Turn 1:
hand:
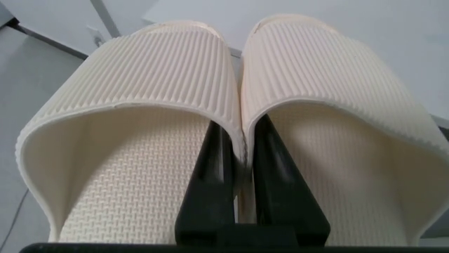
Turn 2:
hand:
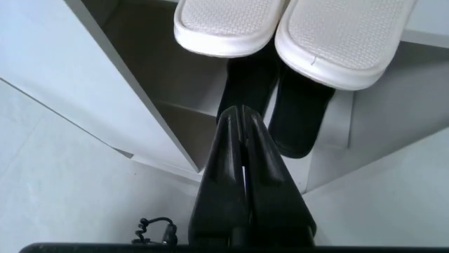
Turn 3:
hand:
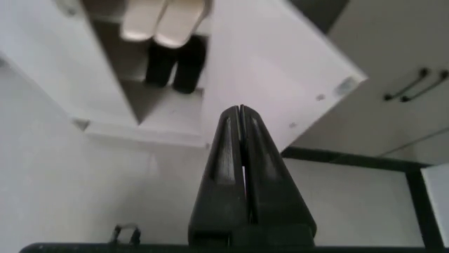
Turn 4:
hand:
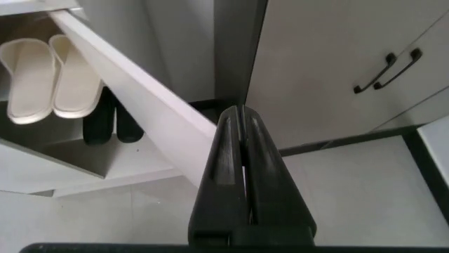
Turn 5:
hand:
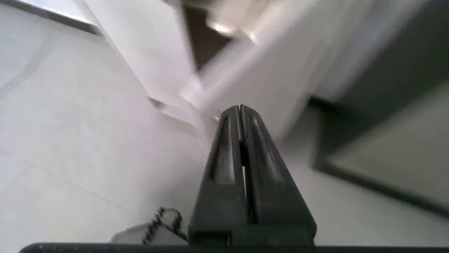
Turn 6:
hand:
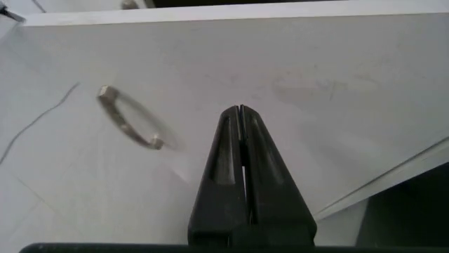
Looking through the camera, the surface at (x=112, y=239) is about 0.816 m away.
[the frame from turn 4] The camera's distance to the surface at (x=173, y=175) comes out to 0.923 m.
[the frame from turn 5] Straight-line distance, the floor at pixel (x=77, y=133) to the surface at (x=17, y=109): 0.358 m.
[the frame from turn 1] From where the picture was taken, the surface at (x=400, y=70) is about 0.322 m away.
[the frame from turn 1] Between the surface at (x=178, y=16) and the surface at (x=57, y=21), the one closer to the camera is the surface at (x=178, y=16).
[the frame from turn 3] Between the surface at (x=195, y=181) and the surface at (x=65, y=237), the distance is 0.495 m.
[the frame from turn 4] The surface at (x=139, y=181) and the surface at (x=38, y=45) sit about 0.616 m from each other.
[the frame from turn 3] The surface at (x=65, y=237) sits 0.800 m from the camera.
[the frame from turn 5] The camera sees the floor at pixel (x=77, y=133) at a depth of 1.022 m.
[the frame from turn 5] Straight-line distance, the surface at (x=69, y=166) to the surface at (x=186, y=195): 0.517 m.
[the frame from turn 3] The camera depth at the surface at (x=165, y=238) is 0.848 m.
